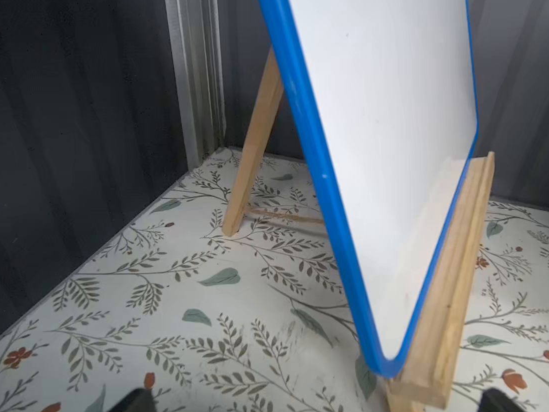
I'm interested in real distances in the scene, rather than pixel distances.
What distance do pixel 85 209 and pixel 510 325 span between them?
15.45 inches

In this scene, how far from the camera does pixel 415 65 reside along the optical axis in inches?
5.99

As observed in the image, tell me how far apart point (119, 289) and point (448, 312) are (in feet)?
0.778

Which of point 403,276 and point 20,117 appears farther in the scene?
point 20,117

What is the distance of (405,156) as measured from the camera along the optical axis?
138 millimetres

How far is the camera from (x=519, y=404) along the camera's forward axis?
19.2 centimetres

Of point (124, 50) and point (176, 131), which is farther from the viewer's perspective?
point (176, 131)

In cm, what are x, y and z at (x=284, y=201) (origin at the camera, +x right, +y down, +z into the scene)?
(1.4, -0.4, 37.8)

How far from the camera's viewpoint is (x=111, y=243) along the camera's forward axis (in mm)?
322

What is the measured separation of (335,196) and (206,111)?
41.4 cm

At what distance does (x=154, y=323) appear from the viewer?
249 mm

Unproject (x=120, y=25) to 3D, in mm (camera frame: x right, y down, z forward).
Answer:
(-148, -165, 355)

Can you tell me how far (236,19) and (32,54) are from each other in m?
0.225

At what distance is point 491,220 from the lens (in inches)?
13.65

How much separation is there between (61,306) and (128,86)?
0.220 m

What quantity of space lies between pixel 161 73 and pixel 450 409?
42.4 cm

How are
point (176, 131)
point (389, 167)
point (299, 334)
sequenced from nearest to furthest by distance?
point (389, 167) < point (299, 334) < point (176, 131)

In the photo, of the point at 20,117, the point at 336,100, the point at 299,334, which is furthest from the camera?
the point at 20,117

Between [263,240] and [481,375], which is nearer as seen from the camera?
[481,375]

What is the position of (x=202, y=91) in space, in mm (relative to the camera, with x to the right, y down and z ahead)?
(-91, -141, 464)

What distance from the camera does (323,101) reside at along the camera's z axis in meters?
0.091

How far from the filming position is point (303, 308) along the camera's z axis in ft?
0.840

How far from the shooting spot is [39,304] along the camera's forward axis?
0.268 metres
